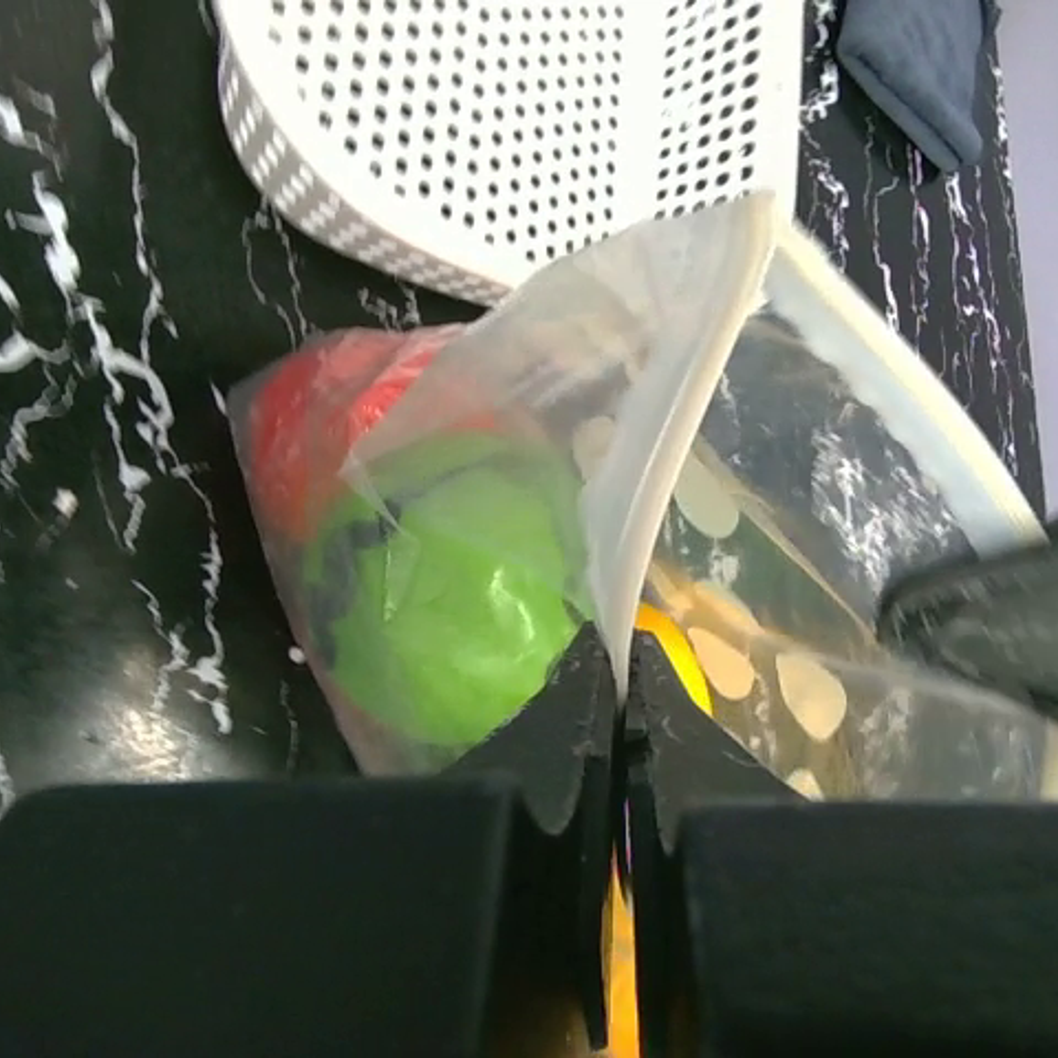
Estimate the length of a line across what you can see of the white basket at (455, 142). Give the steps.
True size ≈ 22.9 cm
Opposite edges: (236, 152), (794, 152)
Size in pixels = 794 − 236 = 558 px
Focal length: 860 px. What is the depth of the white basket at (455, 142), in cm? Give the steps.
Depth = focal length × true size ÷ size in pixels = 860 × 22.9 ÷ 558 = 35.3 cm
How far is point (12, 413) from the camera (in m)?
0.263
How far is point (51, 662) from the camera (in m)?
0.266
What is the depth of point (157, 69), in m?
0.295
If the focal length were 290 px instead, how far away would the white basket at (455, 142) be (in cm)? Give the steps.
Depth = focal length × true size ÷ size in pixels = 290 × 22.9 ÷ 558 = 11.9 cm
